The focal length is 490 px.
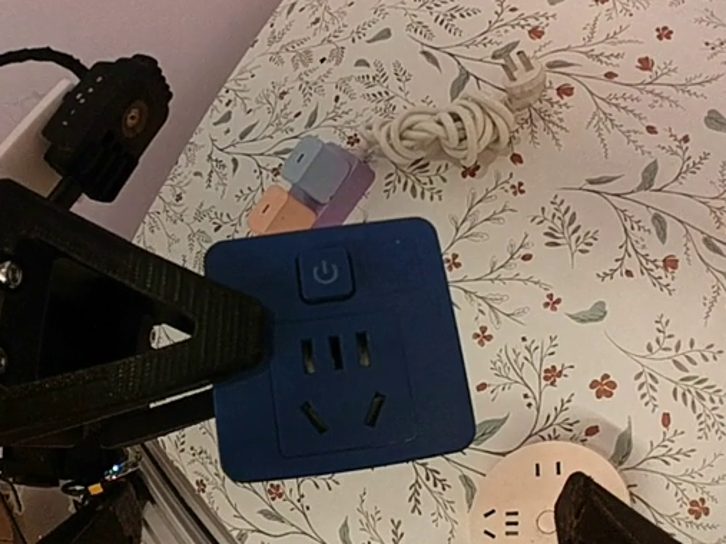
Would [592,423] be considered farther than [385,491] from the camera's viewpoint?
No

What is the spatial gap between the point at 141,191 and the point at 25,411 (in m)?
0.616

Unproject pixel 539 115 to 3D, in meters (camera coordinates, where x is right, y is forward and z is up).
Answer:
(0.144, 0.366, 0.126)

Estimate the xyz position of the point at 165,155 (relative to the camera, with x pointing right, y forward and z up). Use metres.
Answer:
(-0.281, 0.645, 0.166)

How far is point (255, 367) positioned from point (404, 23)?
47.2 centimetres

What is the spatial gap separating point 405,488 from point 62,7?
625 millimetres

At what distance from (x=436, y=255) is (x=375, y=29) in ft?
1.509

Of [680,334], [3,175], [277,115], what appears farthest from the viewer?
[277,115]

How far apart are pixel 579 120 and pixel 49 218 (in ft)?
1.192

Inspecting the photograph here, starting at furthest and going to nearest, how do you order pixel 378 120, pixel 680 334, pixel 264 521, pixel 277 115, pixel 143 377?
pixel 277 115 > pixel 378 120 > pixel 264 521 > pixel 680 334 > pixel 143 377

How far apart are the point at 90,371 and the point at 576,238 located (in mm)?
314

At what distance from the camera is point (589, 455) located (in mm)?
252

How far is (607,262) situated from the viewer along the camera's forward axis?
0.308 m

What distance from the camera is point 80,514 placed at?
74 mm

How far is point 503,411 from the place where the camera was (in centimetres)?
31.5

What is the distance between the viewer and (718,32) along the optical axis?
29.9 centimetres

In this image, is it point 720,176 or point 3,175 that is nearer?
point 3,175

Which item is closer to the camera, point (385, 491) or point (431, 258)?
point (431, 258)

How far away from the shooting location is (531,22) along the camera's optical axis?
394mm

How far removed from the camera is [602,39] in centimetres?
35.4

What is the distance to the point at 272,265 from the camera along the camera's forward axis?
0.115 meters

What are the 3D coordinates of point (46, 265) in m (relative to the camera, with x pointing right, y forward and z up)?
(-0.079, 0.105, 0.001)

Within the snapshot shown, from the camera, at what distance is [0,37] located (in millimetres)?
410
